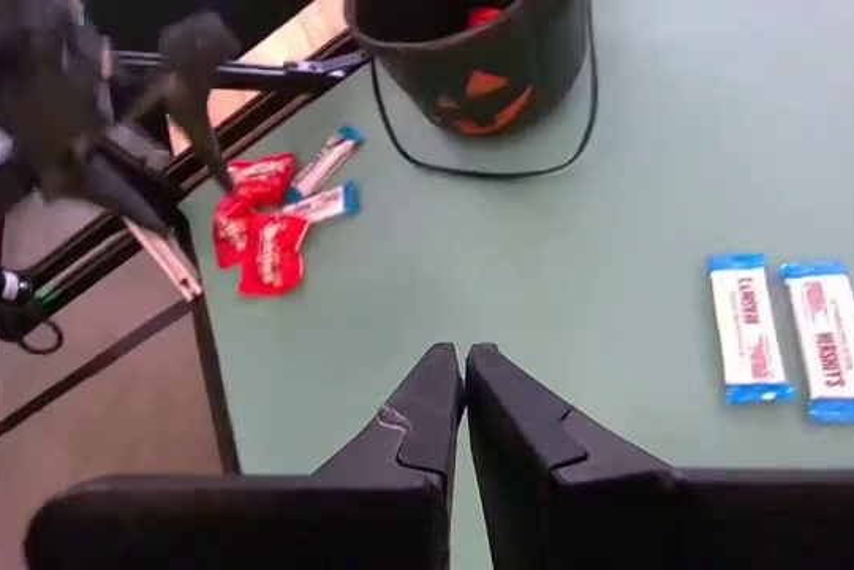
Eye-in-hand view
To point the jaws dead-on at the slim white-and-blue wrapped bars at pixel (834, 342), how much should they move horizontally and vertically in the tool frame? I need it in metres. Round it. Right by 0.22 metres and down by 0.08 metres
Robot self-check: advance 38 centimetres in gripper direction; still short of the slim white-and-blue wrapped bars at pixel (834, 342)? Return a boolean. False
